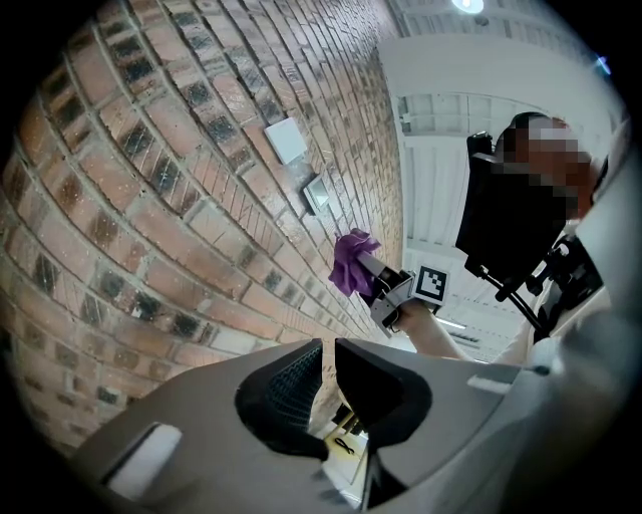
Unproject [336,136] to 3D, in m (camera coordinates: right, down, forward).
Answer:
(0.046, -0.393, 0.413)

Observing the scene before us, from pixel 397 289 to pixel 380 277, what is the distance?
4.3cm

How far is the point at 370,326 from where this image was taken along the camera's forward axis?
137.3 centimetres

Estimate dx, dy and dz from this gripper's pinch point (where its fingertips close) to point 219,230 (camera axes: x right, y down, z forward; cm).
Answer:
(-19.4, -10.2, 13.0)

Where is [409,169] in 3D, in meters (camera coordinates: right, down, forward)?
(0.935, -0.945, 1.359)

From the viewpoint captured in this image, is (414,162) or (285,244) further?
(414,162)

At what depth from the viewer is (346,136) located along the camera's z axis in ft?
1.483

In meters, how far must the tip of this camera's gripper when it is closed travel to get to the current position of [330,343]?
0.730

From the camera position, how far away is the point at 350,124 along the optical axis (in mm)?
454

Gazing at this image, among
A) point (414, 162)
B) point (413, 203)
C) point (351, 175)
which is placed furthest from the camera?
point (413, 203)

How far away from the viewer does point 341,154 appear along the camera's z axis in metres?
0.456

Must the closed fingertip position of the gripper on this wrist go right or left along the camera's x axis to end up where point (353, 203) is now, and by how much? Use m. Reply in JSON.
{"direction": "right", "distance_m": 0.118}

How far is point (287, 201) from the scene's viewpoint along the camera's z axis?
0.341m

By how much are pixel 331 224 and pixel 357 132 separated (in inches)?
16.03

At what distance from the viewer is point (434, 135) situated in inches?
34.64

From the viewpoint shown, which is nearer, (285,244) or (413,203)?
(285,244)

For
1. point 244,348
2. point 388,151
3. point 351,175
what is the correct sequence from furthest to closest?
1. point 388,151
2. point 351,175
3. point 244,348

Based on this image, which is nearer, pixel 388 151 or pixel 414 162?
pixel 388 151

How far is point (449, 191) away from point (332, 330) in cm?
178.9

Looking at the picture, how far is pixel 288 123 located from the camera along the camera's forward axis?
0.897ft

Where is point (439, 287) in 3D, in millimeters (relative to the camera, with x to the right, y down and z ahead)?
(200, 52, 218)

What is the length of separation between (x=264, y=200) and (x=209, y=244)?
0.461ft

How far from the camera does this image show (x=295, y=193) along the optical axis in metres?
0.354

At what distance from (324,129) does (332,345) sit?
94.3cm

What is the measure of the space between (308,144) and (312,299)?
1.555 feet

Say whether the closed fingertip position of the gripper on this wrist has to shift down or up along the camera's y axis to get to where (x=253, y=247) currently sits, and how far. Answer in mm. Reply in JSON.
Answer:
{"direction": "up", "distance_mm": 74}

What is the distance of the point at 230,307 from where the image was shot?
285 mm
